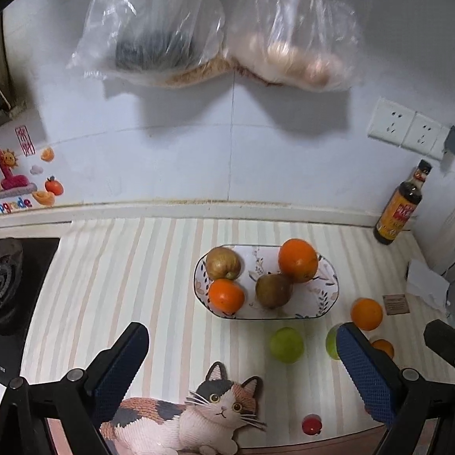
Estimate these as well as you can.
**Relative to the orange at (297, 255), which way is the sauce bottle in the photo: right or left?**
right

**If the robot picked up the sauce bottle, would it need to carry it left or right to reach the plate at (312, 299)?**
left

**From this view, does the orange at (297, 255) appear wider than 20 cm?**
No

**which way does the plate at (312, 299) move in the image to get to the sauce bottle, up or down?**
up

